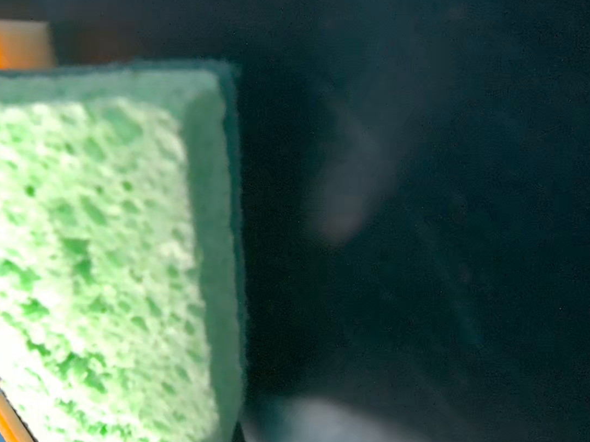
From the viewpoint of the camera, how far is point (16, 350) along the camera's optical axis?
7.9 cm

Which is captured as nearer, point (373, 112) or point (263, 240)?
point (373, 112)

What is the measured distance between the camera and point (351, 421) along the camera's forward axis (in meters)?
0.09

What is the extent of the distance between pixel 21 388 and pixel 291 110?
0.10m

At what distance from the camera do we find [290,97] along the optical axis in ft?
0.22

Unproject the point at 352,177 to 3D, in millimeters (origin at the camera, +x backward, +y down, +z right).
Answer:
(-68, -7, 9)

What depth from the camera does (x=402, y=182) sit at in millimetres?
64

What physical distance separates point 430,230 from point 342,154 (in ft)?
0.06

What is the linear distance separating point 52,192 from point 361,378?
0.07m

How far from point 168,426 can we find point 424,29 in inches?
3.27

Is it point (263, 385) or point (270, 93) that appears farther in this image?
point (263, 385)

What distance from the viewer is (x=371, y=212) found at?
0.225ft

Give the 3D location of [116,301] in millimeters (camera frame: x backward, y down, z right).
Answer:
(-64, 14, -34)

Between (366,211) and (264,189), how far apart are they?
0.80 inches

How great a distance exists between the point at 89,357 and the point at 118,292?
0.075 ft

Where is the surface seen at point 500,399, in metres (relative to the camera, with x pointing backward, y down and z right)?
(-0.072, 0.029, 0.033)

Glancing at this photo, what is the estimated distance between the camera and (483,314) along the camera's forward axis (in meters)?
0.07

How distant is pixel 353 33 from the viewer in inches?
2.31

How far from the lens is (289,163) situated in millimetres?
72

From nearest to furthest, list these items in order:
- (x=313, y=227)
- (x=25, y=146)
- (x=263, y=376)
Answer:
(x=25, y=146) → (x=313, y=227) → (x=263, y=376)

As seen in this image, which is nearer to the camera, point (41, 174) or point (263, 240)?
point (41, 174)

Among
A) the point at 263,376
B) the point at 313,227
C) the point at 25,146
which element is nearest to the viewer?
the point at 25,146

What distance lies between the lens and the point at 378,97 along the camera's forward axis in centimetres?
6.1
